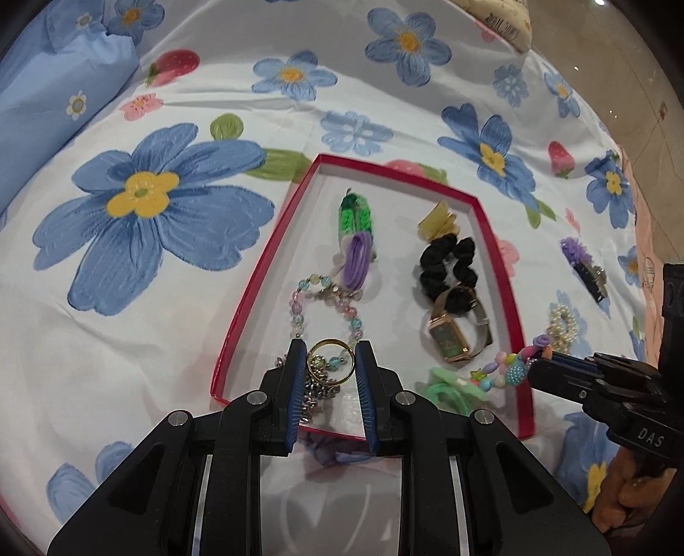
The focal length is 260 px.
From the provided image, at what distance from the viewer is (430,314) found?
207mm

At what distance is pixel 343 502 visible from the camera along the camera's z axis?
0.107m

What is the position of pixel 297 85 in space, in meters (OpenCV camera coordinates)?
(-0.054, -0.328, 0.352)

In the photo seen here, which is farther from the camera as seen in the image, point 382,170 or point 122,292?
point 382,170

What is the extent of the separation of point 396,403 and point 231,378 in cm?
10.9

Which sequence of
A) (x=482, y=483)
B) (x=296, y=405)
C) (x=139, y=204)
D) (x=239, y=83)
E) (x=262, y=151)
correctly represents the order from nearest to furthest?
(x=482, y=483), (x=296, y=405), (x=139, y=204), (x=262, y=151), (x=239, y=83)

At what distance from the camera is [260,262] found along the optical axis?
18.1cm

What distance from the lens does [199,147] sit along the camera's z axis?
26.8 cm

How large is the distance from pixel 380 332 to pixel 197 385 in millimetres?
133

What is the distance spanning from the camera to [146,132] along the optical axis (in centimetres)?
26.3

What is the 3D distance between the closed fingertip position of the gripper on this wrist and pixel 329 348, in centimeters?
4.6

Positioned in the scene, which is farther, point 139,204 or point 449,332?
point 139,204

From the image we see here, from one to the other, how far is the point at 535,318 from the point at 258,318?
0.286m

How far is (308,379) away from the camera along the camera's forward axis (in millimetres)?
157

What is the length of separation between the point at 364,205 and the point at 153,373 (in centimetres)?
23.8

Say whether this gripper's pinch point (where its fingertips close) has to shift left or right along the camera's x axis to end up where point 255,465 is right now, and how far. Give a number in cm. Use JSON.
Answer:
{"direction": "left", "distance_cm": 2.0}

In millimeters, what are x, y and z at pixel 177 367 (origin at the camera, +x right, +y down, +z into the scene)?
(-95, 54, 139)

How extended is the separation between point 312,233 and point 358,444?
0.179 meters

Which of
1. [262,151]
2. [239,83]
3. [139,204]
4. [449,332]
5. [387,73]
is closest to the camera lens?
[449,332]

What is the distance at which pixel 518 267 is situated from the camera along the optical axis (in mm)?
274

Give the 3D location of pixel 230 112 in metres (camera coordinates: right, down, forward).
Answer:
(-0.150, -0.254, 0.319)

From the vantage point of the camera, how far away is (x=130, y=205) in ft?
0.662

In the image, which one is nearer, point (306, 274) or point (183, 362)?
point (183, 362)

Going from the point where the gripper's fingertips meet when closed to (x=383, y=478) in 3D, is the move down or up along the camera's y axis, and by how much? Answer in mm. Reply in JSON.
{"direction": "down", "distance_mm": 79}

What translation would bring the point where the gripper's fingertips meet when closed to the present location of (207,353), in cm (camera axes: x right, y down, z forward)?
(-7.8, 1.2, 2.1)

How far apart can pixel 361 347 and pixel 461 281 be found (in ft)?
0.487

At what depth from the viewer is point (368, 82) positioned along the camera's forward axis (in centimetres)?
38.3
